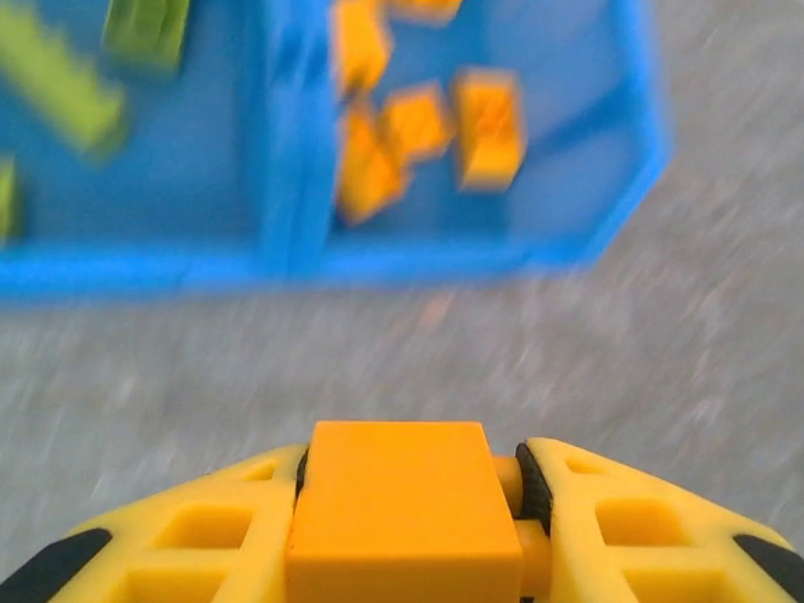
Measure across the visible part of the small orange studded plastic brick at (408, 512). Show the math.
True size ~ 2.7 cm
Endpoints: (294, 512), (510, 512)
Size in pixels = 510 - 294 = 216 px
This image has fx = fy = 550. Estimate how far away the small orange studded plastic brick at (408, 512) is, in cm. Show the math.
Depth = focal length * true size / size in pixels = 550 * 2.7 / 216 = 6.9 cm
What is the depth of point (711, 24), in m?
0.423
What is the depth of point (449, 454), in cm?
7.9
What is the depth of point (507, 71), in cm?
32.3
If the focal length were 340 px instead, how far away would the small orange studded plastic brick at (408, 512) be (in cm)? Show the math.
Depth = focal length * true size / size in pixels = 340 * 2.7 / 216 = 4.3 cm
